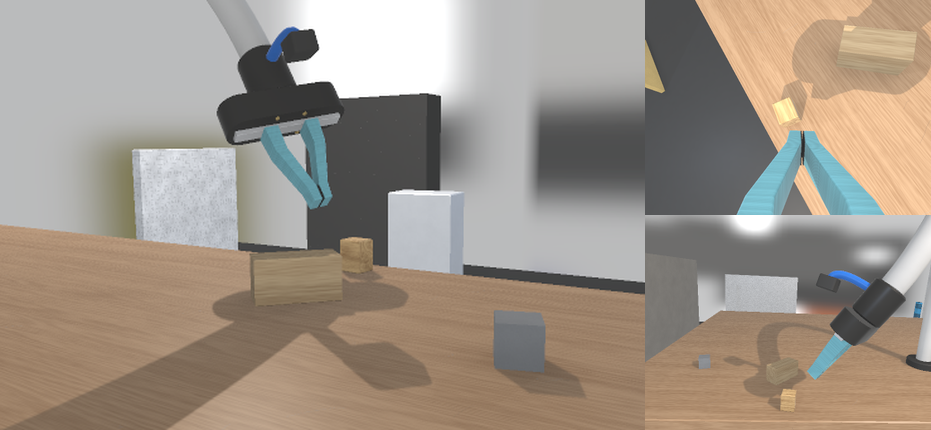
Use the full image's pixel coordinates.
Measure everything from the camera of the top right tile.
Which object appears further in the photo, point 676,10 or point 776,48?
point 676,10

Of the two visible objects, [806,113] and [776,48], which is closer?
[806,113]

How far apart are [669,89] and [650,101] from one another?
0.185m

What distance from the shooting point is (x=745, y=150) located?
1183mm

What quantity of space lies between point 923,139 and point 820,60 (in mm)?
156

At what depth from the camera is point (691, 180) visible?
1.203m

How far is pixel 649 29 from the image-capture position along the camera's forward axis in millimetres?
1602

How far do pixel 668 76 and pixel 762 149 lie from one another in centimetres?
101.9

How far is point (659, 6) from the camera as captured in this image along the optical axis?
5.399ft

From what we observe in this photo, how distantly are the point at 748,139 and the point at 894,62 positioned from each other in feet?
3.631

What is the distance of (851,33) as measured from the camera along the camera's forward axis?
0.661 feet

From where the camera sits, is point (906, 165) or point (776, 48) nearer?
point (906, 165)

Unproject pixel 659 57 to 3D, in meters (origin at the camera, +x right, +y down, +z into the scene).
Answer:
(-1.105, -0.436, 1.506)

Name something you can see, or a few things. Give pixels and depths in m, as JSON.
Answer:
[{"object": "block", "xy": [876, 49], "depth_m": 0.192}]

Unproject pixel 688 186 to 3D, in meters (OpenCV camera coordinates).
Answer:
(-0.680, 0.538, 1.198)

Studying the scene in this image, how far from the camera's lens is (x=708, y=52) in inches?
56.04

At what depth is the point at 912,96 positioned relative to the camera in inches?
8.35

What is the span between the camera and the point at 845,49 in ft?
0.651
